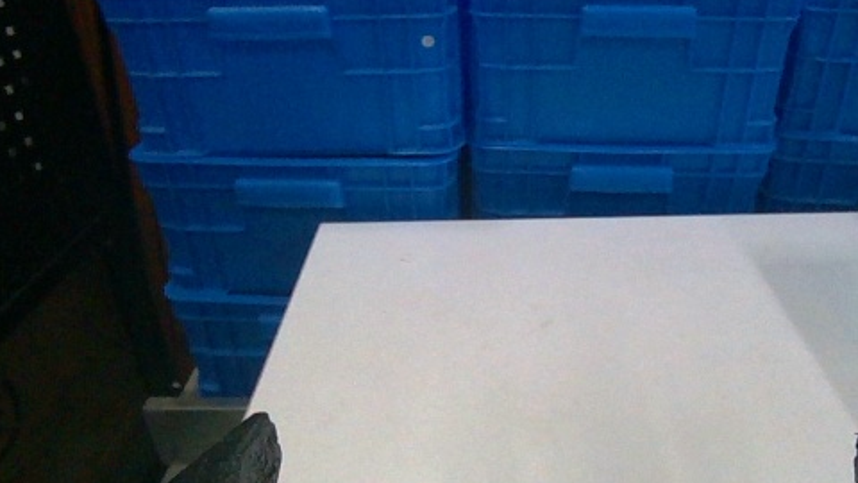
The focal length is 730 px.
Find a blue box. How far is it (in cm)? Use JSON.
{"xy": [304, 43], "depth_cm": 62.9}
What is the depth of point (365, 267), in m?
0.618
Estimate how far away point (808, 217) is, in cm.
70.2
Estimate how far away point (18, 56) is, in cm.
98.1
